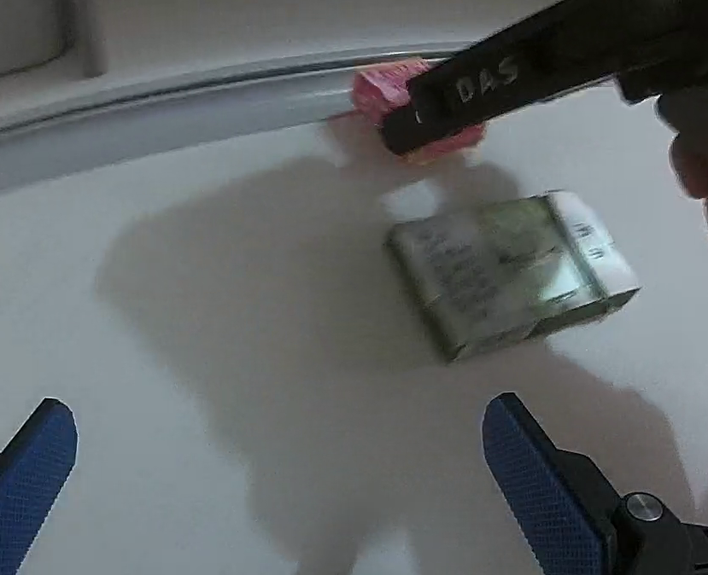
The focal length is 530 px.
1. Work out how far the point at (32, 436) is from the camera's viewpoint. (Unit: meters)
0.086 m.
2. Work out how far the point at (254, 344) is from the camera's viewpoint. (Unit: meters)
0.187 m.
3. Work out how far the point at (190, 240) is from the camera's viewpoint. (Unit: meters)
0.212 m.
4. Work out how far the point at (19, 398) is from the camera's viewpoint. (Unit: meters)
0.159 m.
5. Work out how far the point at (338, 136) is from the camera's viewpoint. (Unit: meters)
0.269 m.
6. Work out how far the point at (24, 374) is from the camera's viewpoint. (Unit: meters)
0.164 m.
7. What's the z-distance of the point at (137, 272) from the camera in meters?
0.198 m.
